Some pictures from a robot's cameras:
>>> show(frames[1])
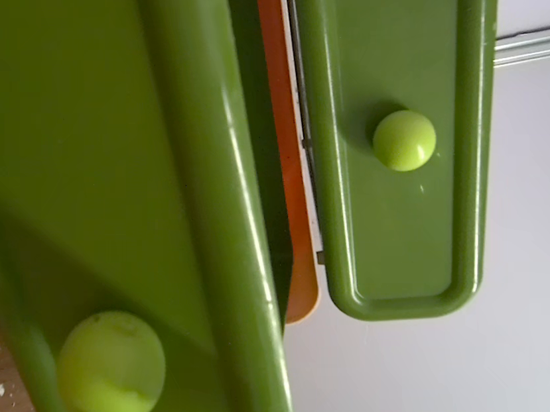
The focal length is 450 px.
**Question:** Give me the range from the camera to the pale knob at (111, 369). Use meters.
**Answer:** 0.084

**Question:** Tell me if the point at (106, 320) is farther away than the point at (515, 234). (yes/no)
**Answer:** No.

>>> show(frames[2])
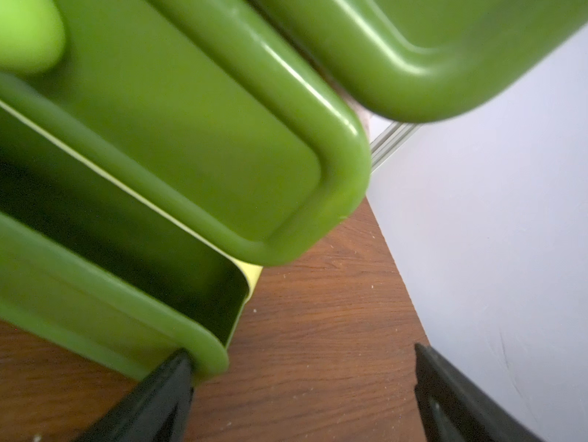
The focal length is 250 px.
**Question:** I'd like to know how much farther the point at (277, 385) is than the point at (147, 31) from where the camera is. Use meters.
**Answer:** 0.127

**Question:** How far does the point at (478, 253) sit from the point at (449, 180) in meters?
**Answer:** 0.123

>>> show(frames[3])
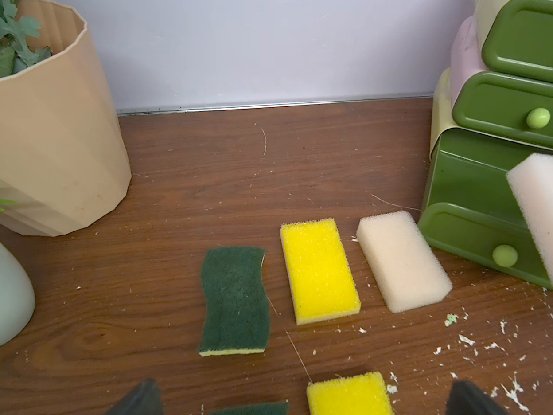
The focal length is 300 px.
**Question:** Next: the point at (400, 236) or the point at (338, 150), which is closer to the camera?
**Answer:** point at (400, 236)

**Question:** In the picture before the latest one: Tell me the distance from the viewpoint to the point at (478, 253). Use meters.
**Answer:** 0.363

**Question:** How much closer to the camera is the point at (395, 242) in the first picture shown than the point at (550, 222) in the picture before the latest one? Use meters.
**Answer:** 0.081

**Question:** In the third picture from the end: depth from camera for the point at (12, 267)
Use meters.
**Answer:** 0.083

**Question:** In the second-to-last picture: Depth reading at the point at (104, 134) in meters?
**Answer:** 0.076

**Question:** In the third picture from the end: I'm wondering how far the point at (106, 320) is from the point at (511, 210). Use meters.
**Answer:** 0.682

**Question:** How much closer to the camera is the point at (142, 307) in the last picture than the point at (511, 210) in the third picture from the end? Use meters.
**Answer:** 0.346

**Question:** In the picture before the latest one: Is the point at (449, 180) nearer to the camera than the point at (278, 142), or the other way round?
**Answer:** point at (278, 142)

